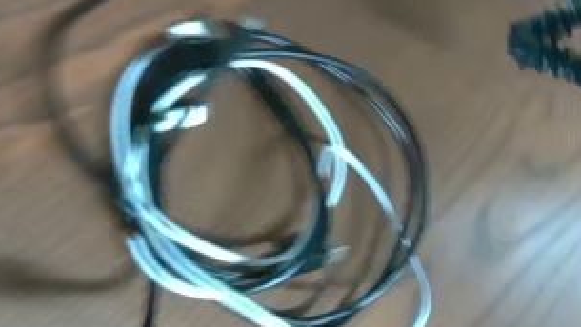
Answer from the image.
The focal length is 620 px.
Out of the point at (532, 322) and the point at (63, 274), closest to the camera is the point at (63, 274).
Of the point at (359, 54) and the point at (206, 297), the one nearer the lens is the point at (206, 297).
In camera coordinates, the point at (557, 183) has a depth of 0.460 m.
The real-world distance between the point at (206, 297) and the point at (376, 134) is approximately 0.144 m.
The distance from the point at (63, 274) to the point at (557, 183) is 0.357 m.
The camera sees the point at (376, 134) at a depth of 0.364 m.
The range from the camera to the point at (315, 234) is 0.320 m.
